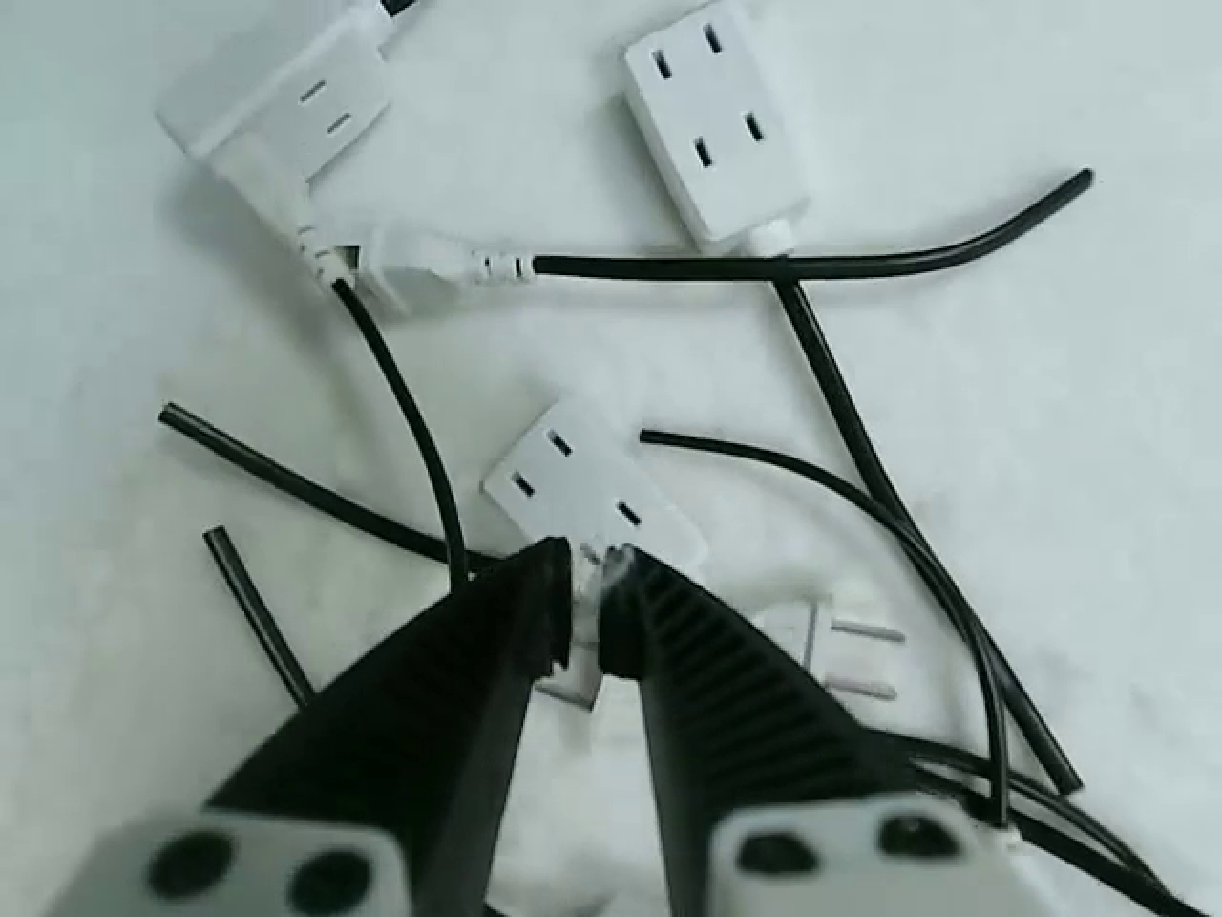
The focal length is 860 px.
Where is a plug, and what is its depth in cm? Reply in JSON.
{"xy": [701, 104], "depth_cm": 18.9}
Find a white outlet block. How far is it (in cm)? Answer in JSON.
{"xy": [566, 482], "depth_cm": 18.9}
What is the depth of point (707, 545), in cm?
20.3
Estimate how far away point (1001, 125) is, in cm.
19.9
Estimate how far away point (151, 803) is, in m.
0.22
